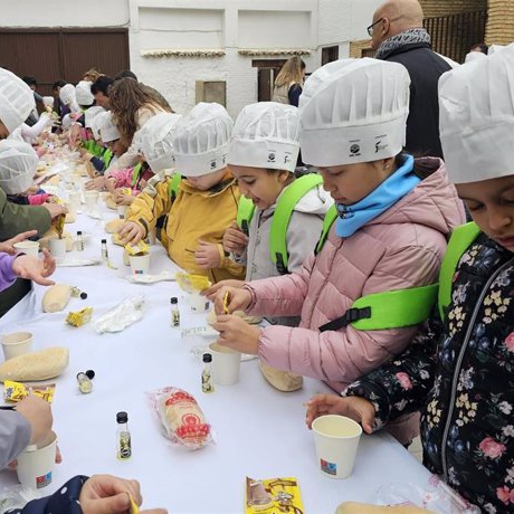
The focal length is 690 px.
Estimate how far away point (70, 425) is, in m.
1.29
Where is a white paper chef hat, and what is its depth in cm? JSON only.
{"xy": [497, 116], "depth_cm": 110.0}
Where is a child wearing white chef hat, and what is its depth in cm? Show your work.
Location: (357, 236)
Opposite edges: (326, 380), (390, 65)
Span in the image = √((390 - 326)² + (380 - 65)²) = 321 px
Physical span ≈ 64.7 cm
Distance = focal length · physical span / span in the image = 690 · 64.7 / 321 = 139.1 cm
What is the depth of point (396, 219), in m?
1.34
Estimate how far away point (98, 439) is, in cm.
124.4
